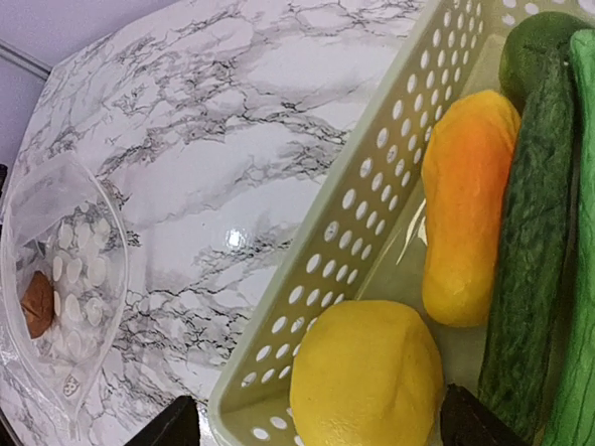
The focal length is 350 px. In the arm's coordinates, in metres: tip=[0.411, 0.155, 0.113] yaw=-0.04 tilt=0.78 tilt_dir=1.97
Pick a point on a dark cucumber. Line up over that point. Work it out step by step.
Dark cucumber: pixel (534, 239)
Spot straight below the gripper: (348, 395)
Offset right in the image ≈ 0.070 m
Offset up in the image ≈ 0.052 m
Image right, in the arm's axes = (cos(yaw), sin(yaw)) = (cos(-0.04), sin(-0.04)) = (0.999, -0.040)
Image up, in the arm's axes = (-sin(yaw), cos(yaw)) = (0.040, 0.999)
Move = offset right * image right + offset up * image up = 0.070 * (0.999, -0.040) + 0.052 * (0.040, 0.999) = (0.072, 0.049) m
Target = tip + move = (0.411, 0.155) + (0.072, 0.049) = (0.483, 0.204) m
Distance to move = sqrt(0.072^2 + 0.049^2) = 0.087 m
Lined up before the move (within 0.02 m)? 0.087 >= 0.02, so no
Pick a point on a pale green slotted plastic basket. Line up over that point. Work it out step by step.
Pale green slotted plastic basket: pixel (345, 252)
Spot straight below the gripper: (348, 395)
Offset right in the image ≈ -0.007 m
Offset up in the image ≈ 0.060 m
Image right, in the arm's axes = (cos(yaw), sin(yaw)) = (cos(-0.04), sin(-0.04)) = (0.999, -0.040)
Image up, in the arm's axes = (-sin(yaw), cos(yaw)) = (0.040, 0.999)
Move = offset right * image right + offset up * image up = -0.007 * (0.999, -0.040) + 0.060 * (0.040, 0.999) = (-0.005, 0.060) m
Target = tip + move = (0.411, 0.155) + (-0.005, 0.060) = (0.406, 0.215) m
Distance to move = sqrt((-0.005)^2 + 0.060^2) = 0.060 m
Lined up before the move (within 0.02 m)? 0.060 >= 0.02, so no
